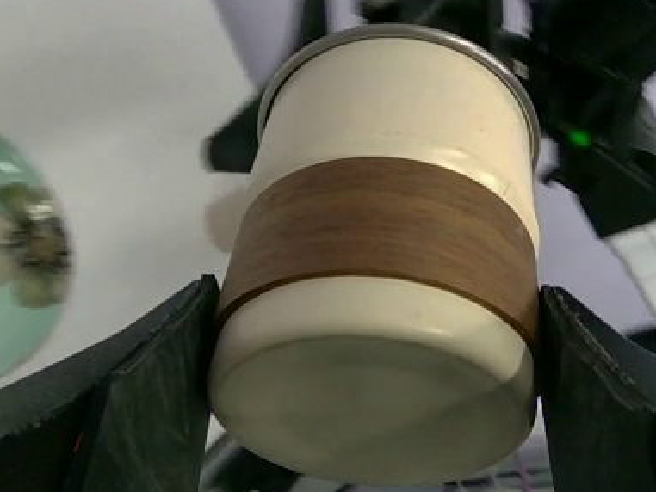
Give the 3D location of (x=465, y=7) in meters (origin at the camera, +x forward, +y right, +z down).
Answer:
(0.263, 0.055, -0.096)

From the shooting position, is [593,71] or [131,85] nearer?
[593,71]

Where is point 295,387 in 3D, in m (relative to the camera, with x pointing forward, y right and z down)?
(0.125, -0.006, 0.026)

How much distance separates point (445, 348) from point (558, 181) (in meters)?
0.289

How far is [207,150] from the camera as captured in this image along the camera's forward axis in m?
0.302

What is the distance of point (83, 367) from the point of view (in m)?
0.102

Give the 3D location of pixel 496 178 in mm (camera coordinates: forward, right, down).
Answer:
(140, 36, -14)

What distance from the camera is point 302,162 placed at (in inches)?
5.58

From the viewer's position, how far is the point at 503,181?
0.465 ft

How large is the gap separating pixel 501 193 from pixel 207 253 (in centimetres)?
60.1

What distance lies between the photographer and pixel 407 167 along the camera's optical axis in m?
0.132

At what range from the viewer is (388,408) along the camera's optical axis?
127 mm

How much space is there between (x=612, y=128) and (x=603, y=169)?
0.076 feet

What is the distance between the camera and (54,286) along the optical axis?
1.775 ft

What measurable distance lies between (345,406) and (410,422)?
0.043ft

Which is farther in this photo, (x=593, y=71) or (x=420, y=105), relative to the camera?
(x=593, y=71)

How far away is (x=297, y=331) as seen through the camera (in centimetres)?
11.4

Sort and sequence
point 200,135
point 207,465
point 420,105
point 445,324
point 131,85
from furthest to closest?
point 200,135, point 131,85, point 207,465, point 420,105, point 445,324

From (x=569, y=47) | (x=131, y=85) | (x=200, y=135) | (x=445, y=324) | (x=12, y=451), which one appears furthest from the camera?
(x=200, y=135)

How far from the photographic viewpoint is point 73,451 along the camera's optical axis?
0.272ft

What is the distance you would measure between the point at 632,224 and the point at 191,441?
33.4cm

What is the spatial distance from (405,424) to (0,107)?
53.7 centimetres

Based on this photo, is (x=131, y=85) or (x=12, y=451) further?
(x=131, y=85)
